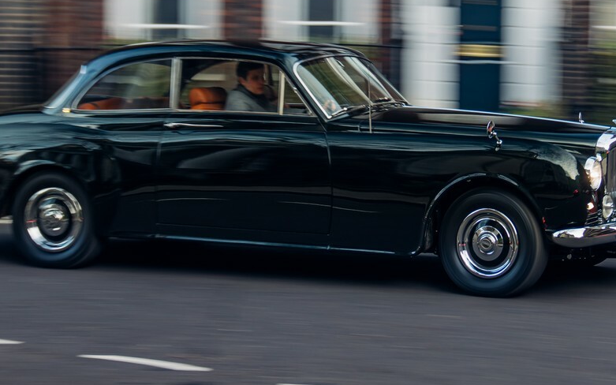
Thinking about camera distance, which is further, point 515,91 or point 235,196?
point 515,91

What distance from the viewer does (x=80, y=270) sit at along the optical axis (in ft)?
33.5

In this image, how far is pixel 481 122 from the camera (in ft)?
31.5

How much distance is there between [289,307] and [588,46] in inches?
444

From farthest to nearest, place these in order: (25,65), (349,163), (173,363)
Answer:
(25,65) → (349,163) → (173,363)

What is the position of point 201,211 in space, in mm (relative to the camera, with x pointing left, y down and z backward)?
(698, 121, -9801)

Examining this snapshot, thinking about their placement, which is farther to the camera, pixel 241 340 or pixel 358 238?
pixel 358 238

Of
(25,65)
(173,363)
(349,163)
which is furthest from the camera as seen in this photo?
(25,65)

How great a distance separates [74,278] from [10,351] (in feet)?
7.26

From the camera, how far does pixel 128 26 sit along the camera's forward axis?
1964 cm

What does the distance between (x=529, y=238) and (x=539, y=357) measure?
1.62 m

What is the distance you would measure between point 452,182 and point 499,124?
1.87ft

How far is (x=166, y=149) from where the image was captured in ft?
32.5

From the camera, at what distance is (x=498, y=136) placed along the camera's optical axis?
30.3ft

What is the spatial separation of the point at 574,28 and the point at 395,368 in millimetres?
12796

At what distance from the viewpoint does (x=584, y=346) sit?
26.0 feet

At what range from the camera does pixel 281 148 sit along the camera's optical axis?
31.5ft

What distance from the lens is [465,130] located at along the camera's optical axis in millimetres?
9364

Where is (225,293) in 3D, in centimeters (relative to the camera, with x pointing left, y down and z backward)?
(52, 63, -942)

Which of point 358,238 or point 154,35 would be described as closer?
point 358,238

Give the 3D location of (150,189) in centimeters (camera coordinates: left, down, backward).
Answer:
(105, -2, -992)

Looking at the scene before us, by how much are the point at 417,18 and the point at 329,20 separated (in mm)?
1159

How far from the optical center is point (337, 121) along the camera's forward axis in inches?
379
